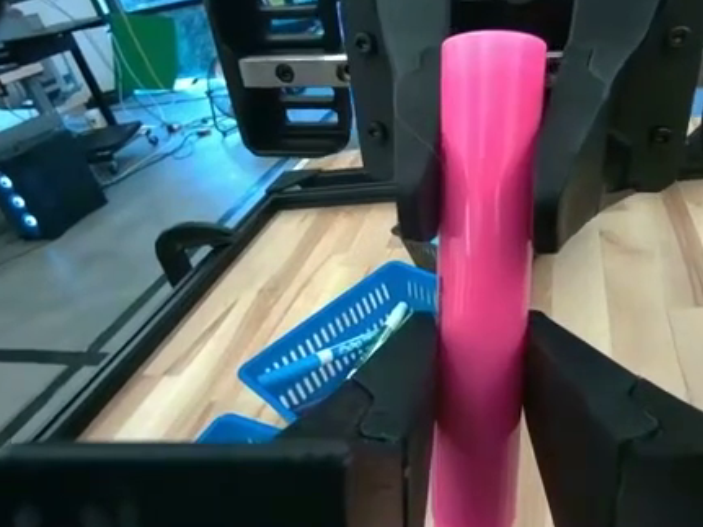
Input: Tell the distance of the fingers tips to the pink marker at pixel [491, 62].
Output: roughly 5.5 centimeters
